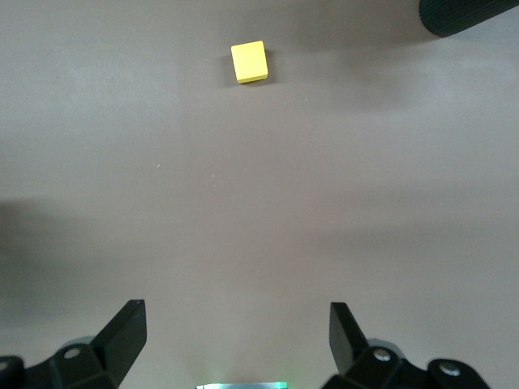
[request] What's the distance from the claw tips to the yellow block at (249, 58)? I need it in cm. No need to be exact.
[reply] Something like 41 cm.
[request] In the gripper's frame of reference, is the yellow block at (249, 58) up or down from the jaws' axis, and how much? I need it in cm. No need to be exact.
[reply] It's 23 cm up in the gripper's frame.
